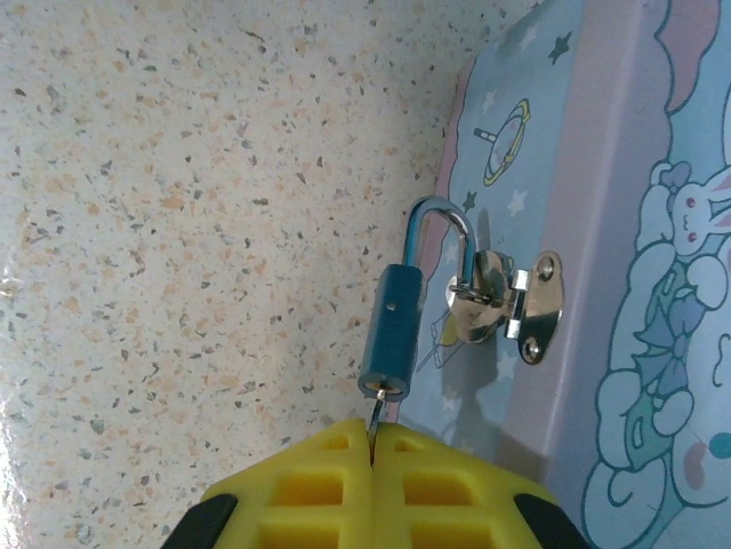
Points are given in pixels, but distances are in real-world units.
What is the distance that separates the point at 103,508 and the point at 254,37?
141mm

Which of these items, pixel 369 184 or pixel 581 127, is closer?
pixel 581 127

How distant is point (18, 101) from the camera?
11.3 centimetres

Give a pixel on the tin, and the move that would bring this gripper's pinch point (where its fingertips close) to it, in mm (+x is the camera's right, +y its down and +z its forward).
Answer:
(594, 172), offset (39, -54, -13)

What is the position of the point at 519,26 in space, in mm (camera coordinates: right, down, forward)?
(41, -67, 118)

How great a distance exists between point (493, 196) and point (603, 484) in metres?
0.066

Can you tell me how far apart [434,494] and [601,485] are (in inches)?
1.24

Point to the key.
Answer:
(377, 410)

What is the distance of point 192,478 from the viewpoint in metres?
0.131

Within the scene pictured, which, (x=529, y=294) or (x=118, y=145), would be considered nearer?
(x=529, y=294)

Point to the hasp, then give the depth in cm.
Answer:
(520, 300), 8.9 cm

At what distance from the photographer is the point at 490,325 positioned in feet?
0.316

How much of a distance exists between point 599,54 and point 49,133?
0.429 feet

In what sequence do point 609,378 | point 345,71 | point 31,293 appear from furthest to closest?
point 345,71 > point 31,293 > point 609,378

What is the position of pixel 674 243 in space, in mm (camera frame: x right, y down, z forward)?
(57, -7, 82)

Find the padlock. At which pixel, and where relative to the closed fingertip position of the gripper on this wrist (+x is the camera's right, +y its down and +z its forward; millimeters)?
[394,332], offset (4, -24, -4)

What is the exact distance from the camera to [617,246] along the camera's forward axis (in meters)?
0.078

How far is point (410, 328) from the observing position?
0.294 feet

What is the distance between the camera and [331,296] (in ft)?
0.463

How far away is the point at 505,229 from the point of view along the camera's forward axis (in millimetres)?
102

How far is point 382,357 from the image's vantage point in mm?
86
